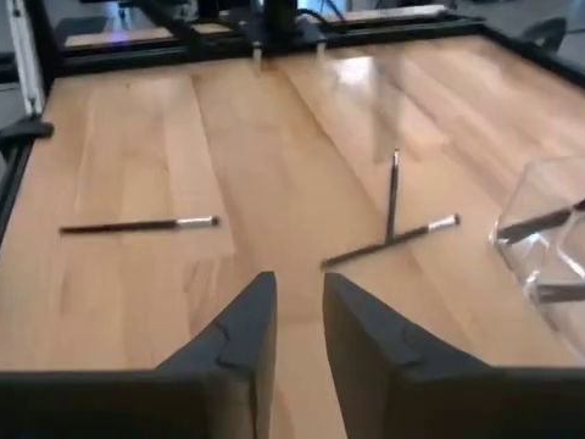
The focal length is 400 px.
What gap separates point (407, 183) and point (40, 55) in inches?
20.31

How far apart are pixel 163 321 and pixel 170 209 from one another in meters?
0.121

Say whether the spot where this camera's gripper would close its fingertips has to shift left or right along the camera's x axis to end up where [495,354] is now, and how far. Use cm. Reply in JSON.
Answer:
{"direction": "right", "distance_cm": 13.2}

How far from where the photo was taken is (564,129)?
0.492 meters

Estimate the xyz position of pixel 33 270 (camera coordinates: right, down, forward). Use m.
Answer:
(-0.209, 0.041, 0.304)

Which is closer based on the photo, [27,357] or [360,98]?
[27,357]

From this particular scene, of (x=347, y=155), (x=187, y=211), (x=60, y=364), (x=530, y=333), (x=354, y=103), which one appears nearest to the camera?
(x=60, y=364)

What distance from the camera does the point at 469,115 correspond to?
511mm

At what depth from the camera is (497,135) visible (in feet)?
1.568

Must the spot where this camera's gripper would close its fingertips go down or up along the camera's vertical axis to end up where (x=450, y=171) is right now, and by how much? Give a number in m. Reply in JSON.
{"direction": "up", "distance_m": 0.069}

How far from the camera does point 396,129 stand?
1.577 ft

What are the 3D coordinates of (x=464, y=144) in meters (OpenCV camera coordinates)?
(0.193, -0.084, 0.460)

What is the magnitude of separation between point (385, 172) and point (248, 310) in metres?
0.359

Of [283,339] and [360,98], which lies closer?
[283,339]

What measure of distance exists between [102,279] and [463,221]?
1.027 ft

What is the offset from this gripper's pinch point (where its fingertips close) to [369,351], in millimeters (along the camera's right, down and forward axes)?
(12, 6, -33)

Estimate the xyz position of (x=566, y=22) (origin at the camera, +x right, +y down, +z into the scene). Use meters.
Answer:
(0.438, -0.316, 0.666)

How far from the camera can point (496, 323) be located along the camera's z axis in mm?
289

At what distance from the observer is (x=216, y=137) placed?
455 millimetres

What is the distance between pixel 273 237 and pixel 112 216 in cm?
15.0

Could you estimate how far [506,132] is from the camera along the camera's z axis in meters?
0.483

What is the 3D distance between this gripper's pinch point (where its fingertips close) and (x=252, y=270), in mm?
209

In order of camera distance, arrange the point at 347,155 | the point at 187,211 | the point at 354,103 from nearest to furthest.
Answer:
the point at 187,211 < the point at 347,155 < the point at 354,103

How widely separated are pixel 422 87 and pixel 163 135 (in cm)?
36.0

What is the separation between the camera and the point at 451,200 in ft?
1.269

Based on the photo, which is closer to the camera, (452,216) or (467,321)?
(467,321)

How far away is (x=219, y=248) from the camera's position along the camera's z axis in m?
0.330
